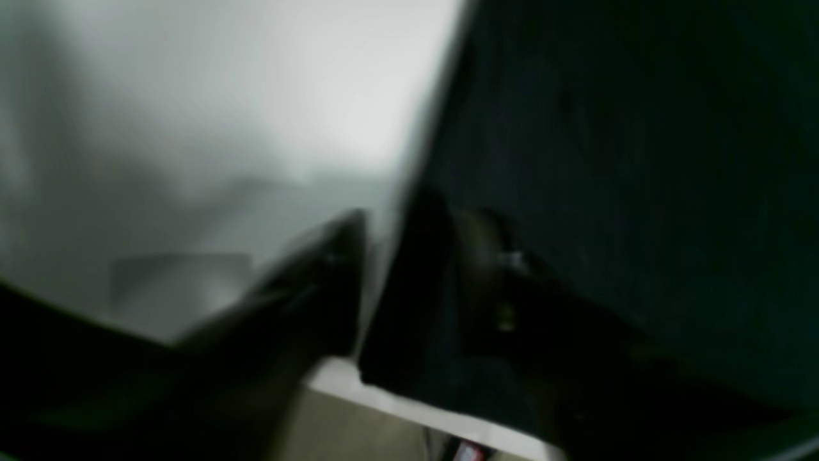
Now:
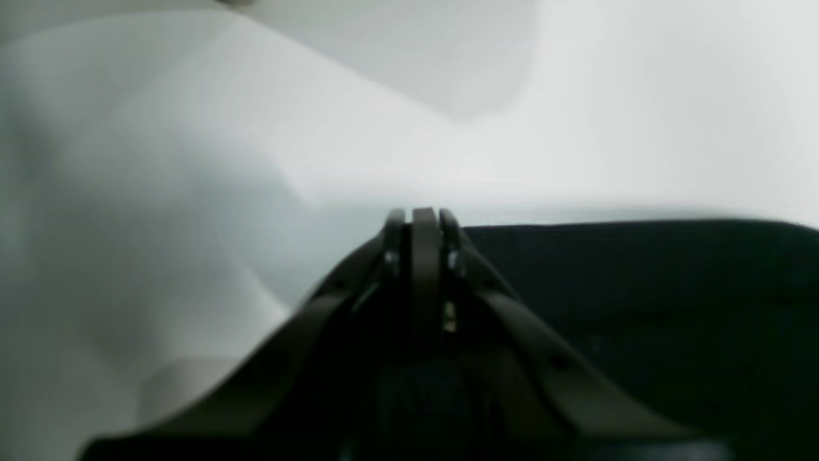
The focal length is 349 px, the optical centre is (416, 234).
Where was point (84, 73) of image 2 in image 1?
out of view
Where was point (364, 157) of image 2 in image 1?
out of view
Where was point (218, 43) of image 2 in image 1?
out of view
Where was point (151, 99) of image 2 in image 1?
out of view
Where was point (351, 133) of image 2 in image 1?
out of view
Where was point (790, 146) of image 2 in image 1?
out of view
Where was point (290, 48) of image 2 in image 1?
out of view
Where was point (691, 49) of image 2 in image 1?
out of view
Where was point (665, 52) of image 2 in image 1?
out of view
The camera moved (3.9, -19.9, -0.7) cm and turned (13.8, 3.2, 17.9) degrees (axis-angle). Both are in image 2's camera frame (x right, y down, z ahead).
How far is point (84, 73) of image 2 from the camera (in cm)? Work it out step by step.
In image 1: out of view, so can't triangulate
Depth by eye ≈ 20.3 cm
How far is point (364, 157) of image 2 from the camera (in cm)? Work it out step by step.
In image 1: out of view, so can't triangulate
Depth by eye ≈ 19.9 cm
